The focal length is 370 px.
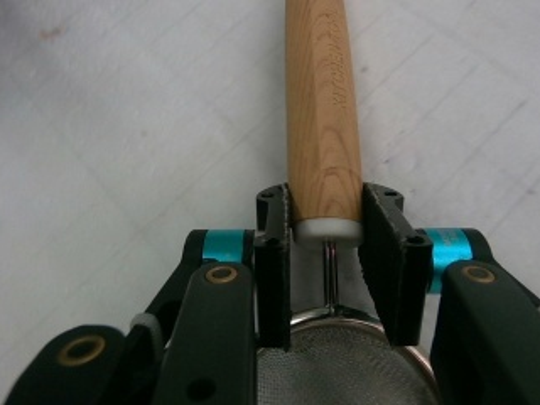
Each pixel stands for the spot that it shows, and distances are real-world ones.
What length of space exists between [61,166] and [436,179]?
131mm

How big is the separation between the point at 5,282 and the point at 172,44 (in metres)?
0.104

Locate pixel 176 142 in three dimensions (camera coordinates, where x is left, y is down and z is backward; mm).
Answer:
(33, -21, -132)

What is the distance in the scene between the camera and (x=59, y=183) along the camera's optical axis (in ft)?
0.443

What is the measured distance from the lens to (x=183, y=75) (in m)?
0.141

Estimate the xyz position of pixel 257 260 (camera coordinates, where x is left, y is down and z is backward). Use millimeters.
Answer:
(2, 10, -66)

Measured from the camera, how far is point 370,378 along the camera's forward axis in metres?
0.085

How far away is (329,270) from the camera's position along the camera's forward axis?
0.282ft

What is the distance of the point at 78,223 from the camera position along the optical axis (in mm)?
129

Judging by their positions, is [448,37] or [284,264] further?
[448,37]

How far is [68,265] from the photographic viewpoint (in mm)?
125

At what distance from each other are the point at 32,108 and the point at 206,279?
0.416 ft

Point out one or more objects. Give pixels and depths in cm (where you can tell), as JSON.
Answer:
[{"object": "white collar", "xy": [324, 228], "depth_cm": 8.1}, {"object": "mesh bowl", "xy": [336, 368]}]

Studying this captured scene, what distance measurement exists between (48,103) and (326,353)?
0.138 m

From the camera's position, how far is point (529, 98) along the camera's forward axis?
0.116m

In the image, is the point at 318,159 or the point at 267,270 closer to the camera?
the point at 267,270

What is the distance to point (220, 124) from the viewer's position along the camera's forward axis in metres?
0.132

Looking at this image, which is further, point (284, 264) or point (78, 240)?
point (78, 240)
